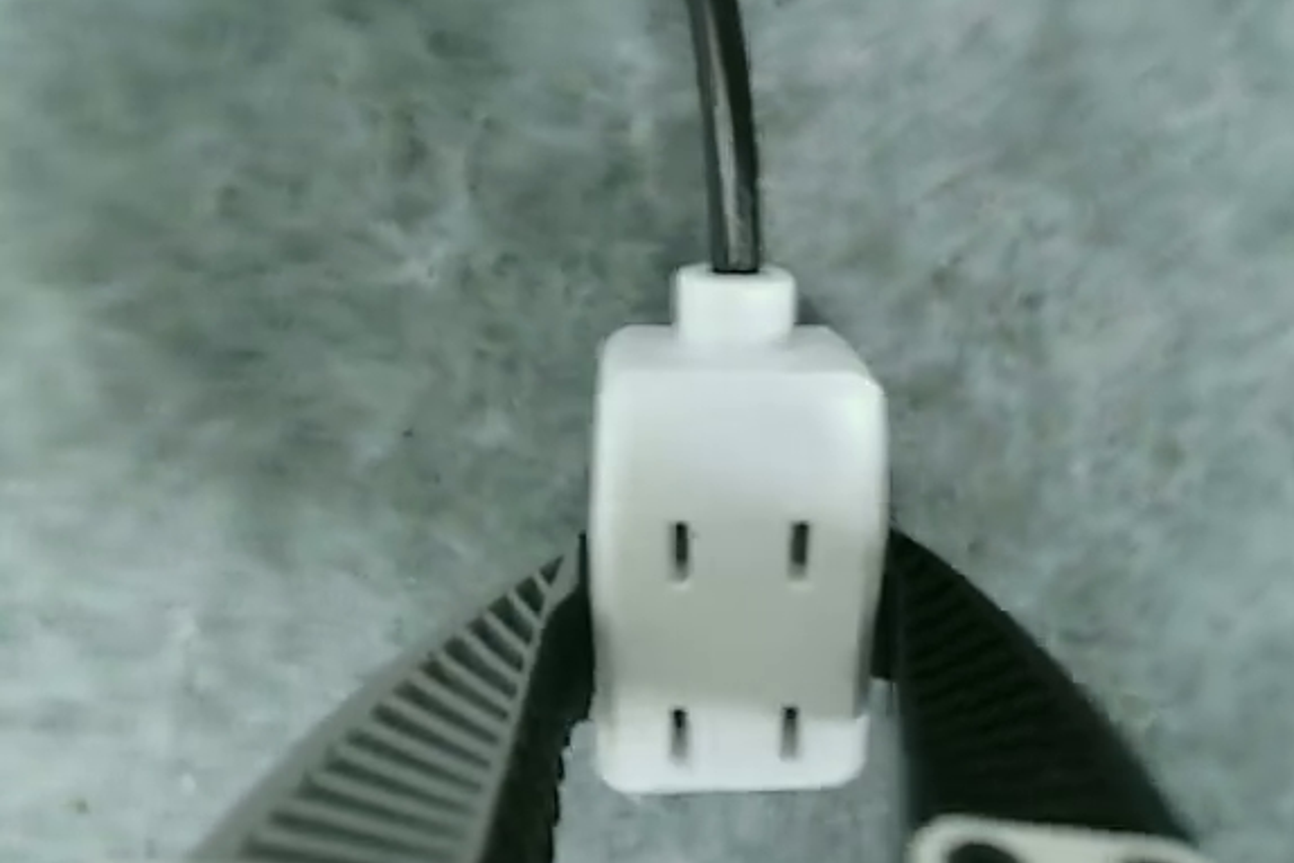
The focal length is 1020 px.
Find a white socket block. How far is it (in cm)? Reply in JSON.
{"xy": [740, 445], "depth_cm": 10.7}
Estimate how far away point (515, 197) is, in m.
0.12
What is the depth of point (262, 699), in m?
0.14
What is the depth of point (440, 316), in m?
0.12
